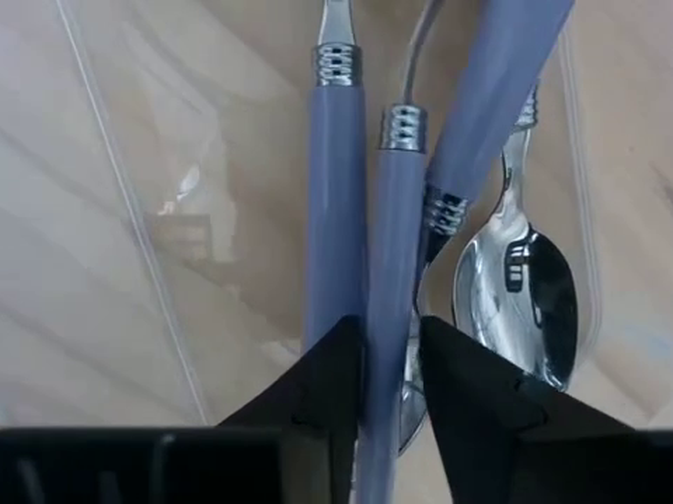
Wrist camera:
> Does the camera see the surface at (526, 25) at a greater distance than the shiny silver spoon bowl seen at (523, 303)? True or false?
false
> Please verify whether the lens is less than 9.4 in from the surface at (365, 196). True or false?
true
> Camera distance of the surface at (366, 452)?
about 10.1 cm
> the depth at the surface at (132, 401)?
about 13.0 cm
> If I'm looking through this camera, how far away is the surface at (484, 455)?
about 7.0 cm
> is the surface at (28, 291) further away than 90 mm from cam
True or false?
true
